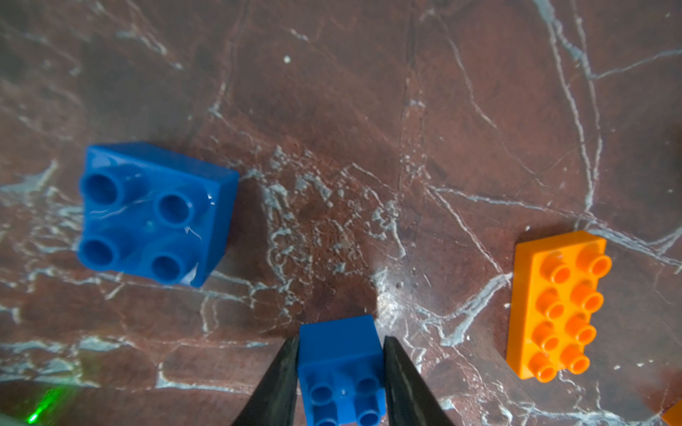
Suppose a pointer is wrongly resting on the orange brick at x=562, y=263 instead of the small blue lego brick at x=157, y=197. To fix it, should it slide left or right in the picture?
A) right B) left
Answer: B
After a quarter turn to the right, which edge would the orange brick at x=562, y=263 be closer to, the bottom or top?
A) top B) bottom
Answer: B
If this photo were rotated 90 degrees counterclockwise, would the small blue lego brick at x=157, y=197 end up nearer the top or bottom?
A) bottom B) top
Answer: A
If the image is revealed gradually from the bottom up, which of the small blue lego brick at x=157, y=197 or the orange brick at x=562, y=263 appears first?
A) the small blue lego brick B) the orange brick
Answer: B
